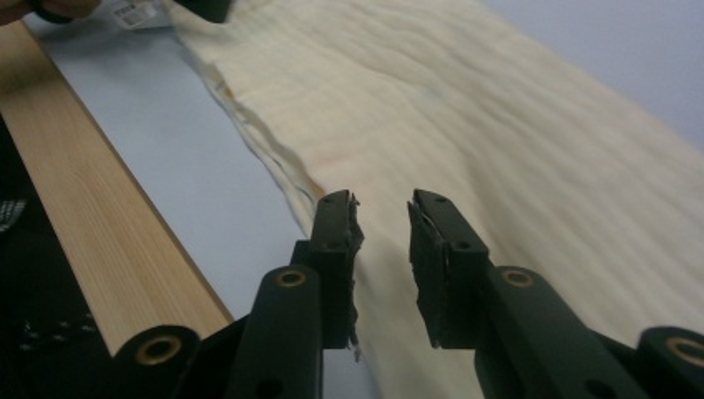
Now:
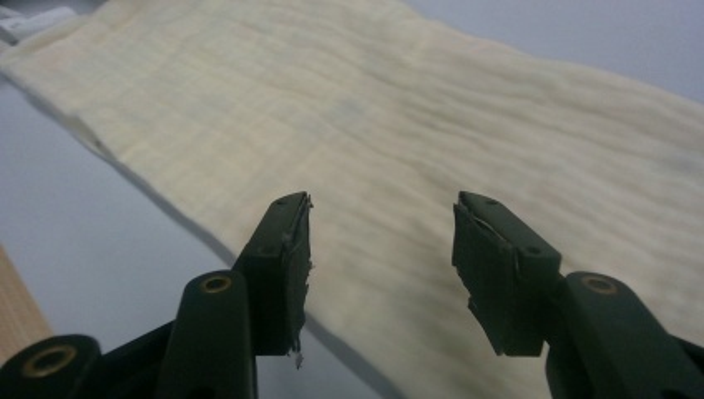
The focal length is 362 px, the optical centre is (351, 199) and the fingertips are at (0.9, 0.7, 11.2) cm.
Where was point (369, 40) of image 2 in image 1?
[462, 23]
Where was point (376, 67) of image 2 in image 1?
[462, 50]
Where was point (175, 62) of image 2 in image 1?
[292, 41]
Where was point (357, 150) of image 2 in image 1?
[427, 129]
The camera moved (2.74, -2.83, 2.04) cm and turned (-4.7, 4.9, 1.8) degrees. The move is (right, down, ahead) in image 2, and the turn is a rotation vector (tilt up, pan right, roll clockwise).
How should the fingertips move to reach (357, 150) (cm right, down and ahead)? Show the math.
In image 1: (427, 129)
Lens distortion: small
Corrected for the turn = (427, 129) rotated by (4.7, -4.9, -1.8) degrees = (394, 97)
Shift in y = 97 - 150 = -53 px
Pixels from centre = 97 - 199 = -102 px
Depth = (focal length * move down - pixels from centre * move ahead) / shift = (362 * (-2.83) - (-102) * 2.04) / (-53) = (-1024.46 - (-208.08)) / (-53) = -816.38 / (-53) = 15.4 cm
Right of the camera = (x - centre x) * depth / focal length = (357 - 351) * 15.4 / 362 = 0.3 cm
Down from the camera = (y - centre y) * depth / focal length = (150 - 199) * 15.4 / 362 = -2.1 cm
Offset = (right, down, depth) - fingertips = (0.3, -2.1, 15.4) - (0.9, 0.7, 11.2) = (-0.6, -2.8, 4.2) cm
Would closing now pinch that exact spot? no
